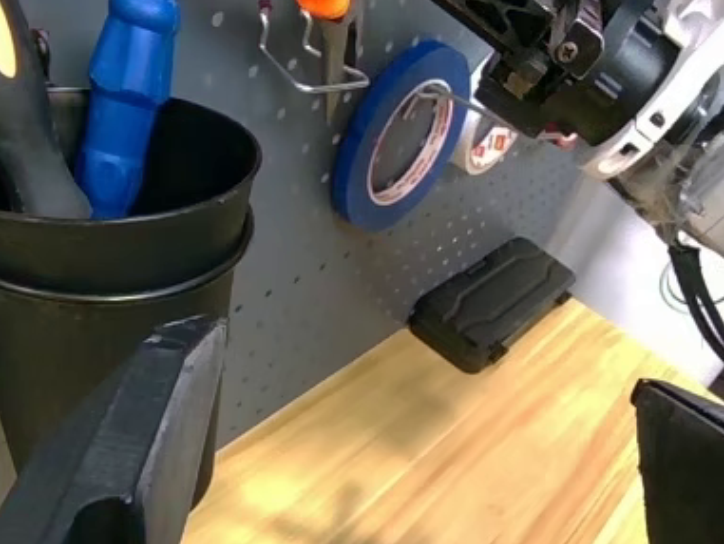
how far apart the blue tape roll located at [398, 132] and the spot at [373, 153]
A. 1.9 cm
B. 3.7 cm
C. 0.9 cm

B

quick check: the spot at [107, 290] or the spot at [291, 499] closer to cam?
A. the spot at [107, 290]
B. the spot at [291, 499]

A

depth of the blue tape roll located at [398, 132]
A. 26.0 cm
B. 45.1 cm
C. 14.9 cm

B

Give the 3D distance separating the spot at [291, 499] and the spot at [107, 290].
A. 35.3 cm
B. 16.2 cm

A

